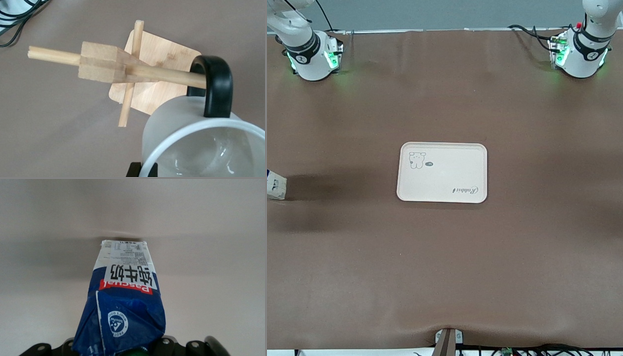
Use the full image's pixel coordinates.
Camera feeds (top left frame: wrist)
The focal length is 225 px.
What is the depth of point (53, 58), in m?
0.172
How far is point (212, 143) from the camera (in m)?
0.212
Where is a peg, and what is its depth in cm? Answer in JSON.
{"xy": [161, 76], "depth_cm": 16.7}
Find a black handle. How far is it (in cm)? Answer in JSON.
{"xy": [215, 87], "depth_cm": 13.4}
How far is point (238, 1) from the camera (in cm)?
45.7
